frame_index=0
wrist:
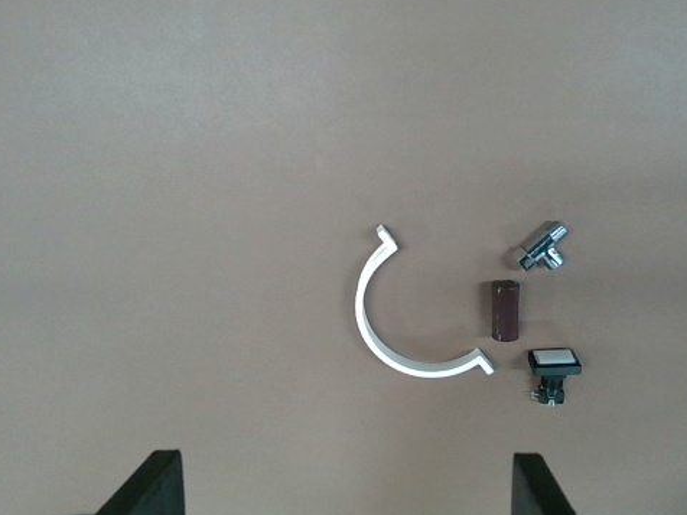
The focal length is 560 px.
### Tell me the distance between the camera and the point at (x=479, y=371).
621 mm.

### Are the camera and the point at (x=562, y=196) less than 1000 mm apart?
Yes.

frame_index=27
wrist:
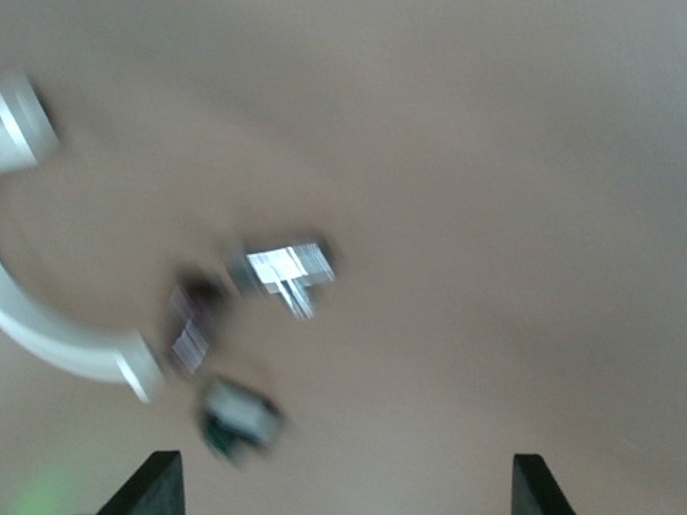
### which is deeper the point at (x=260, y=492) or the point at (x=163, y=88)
The point at (x=260, y=492).

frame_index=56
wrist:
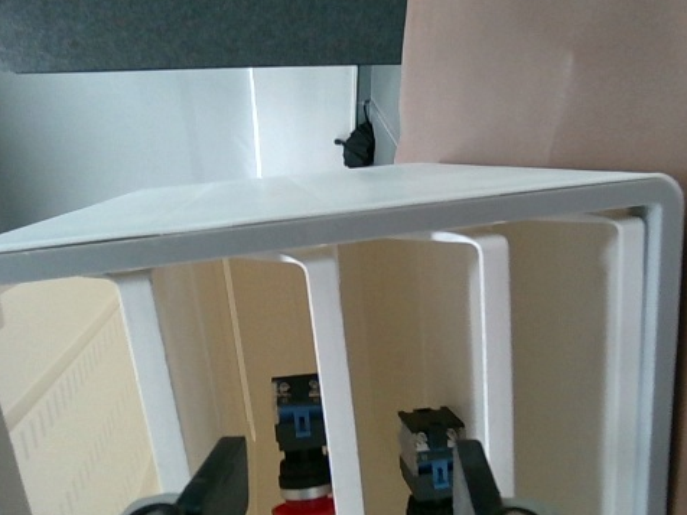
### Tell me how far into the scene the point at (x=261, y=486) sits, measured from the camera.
346 mm.

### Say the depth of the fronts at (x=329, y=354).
217 mm.

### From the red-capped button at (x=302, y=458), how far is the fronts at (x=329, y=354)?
115 mm.

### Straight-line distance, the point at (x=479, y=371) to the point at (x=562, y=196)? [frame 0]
212 mm.

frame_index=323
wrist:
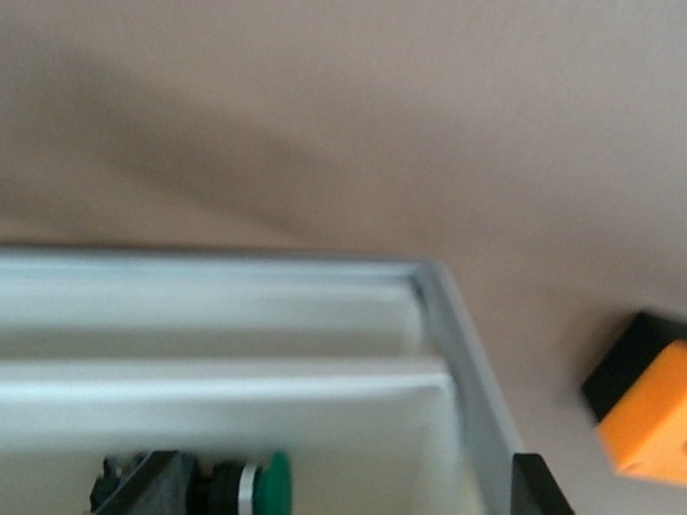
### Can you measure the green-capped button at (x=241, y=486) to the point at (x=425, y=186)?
159 mm.

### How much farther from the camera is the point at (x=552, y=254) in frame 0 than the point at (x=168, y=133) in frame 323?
310 mm.

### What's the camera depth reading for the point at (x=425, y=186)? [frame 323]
275 mm.

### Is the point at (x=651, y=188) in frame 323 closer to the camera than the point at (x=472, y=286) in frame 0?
Yes.

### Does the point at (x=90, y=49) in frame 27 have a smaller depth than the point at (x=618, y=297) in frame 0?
Yes.

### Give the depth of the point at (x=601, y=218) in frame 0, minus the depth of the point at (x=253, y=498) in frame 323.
344 mm.

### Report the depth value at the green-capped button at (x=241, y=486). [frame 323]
226 mm.

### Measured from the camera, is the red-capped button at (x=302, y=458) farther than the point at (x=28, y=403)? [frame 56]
Yes.

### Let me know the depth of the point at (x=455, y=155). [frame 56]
502 mm.

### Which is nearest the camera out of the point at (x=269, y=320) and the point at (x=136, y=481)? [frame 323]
The point at (x=136, y=481).

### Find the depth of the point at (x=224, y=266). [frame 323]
278 mm.

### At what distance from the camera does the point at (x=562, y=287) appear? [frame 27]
321 mm.

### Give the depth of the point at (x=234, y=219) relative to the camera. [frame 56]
203 mm.

